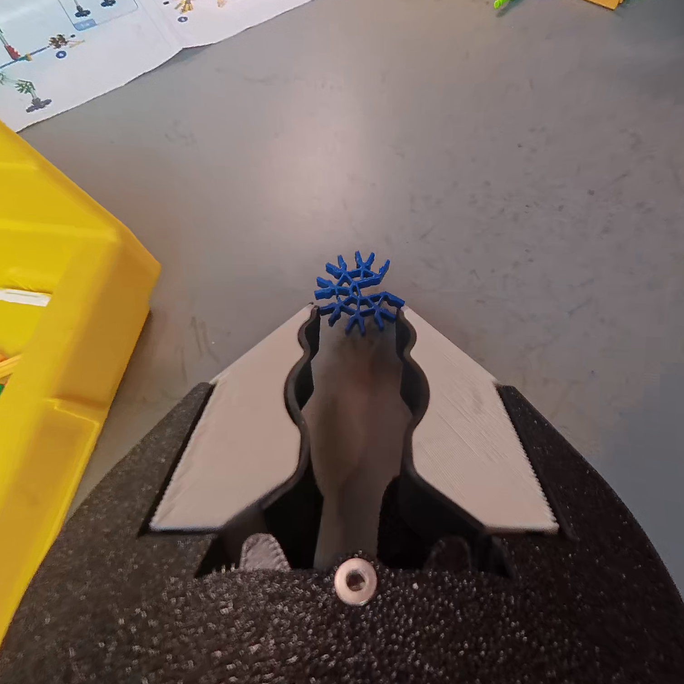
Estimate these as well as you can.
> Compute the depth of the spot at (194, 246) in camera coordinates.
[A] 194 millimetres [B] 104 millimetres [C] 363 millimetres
A
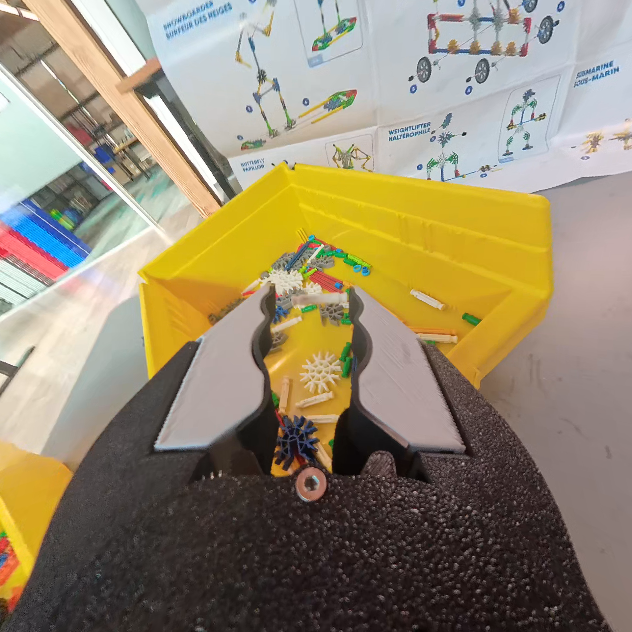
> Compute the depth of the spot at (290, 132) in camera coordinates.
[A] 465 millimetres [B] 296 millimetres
B
